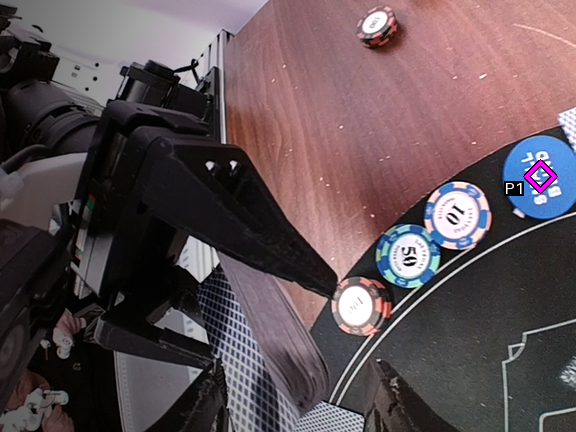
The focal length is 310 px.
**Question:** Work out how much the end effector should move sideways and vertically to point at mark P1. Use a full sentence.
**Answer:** To aim the arm at mark P1, jog it 0.137 metres right and 0.053 metres up.

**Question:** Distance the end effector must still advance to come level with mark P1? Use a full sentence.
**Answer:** The forward distance from the fingertips along the tool axis to mark P1 is 0.066 metres.

